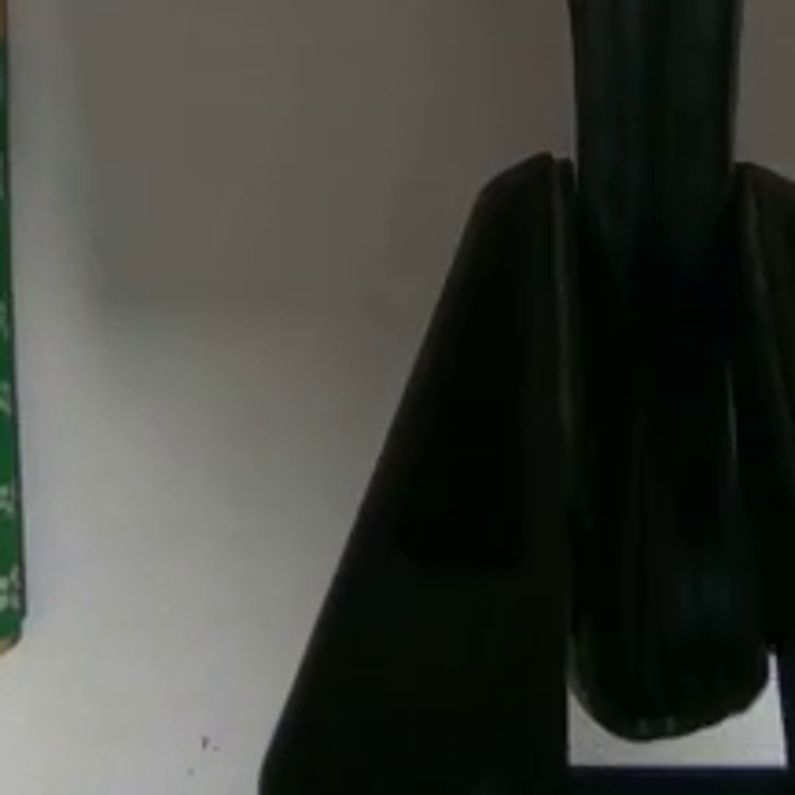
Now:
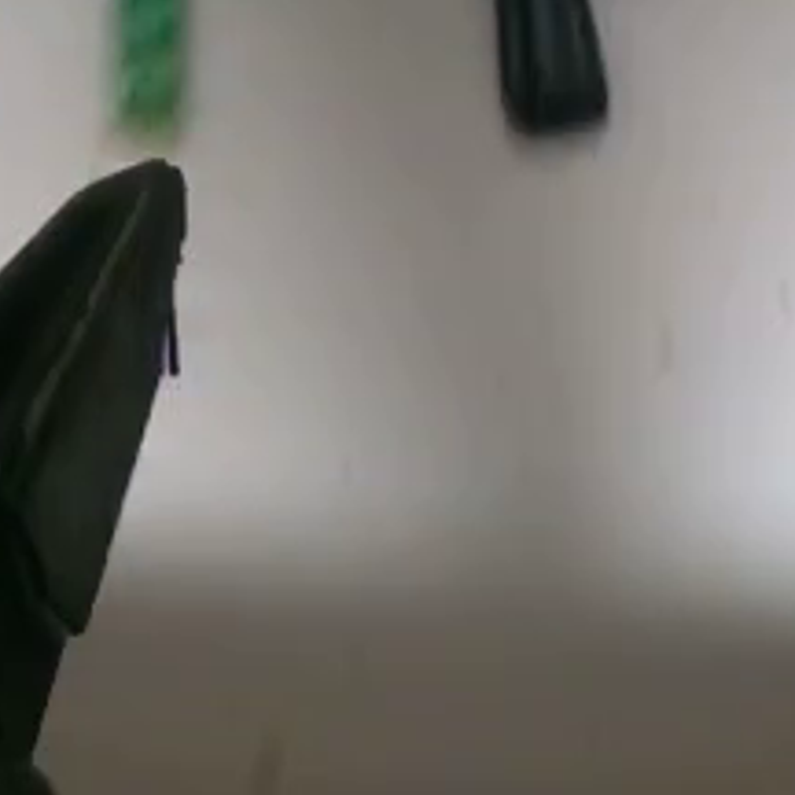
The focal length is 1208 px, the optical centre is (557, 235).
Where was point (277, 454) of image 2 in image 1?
out of view
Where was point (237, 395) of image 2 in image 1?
out of view
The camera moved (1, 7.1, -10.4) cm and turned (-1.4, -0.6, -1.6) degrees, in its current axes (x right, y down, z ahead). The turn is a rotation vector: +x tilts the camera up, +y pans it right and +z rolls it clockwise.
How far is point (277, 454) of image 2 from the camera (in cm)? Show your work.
Match in image 1: out of view, so can't triangulate
Depth ~ 27.3 cm
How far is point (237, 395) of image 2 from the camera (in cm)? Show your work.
Match in image 1: out of view, so can't triangulate
Depth ~ 27.0 cm
